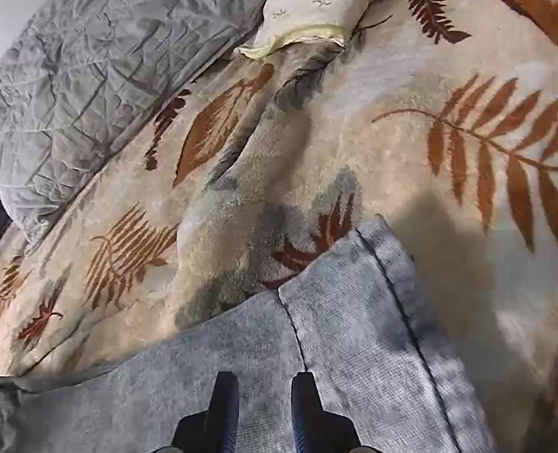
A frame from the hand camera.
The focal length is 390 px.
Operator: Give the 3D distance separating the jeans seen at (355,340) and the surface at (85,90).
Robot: Roughly 49.5 centimetres.
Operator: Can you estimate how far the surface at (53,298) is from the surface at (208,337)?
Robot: Looks like 31.6 centimetres.
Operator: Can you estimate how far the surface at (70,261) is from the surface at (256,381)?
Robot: That's roughly 37.0 centimetres.
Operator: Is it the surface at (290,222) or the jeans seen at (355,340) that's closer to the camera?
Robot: The jeans seen at (355,340), it seems.
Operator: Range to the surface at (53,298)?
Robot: It's about 40.9 centimetres away.
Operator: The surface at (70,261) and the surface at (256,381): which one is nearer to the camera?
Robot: The surface at (256,381), by the look of it.
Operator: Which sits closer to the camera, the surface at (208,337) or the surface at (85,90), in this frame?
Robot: It's the surface at (208,337).
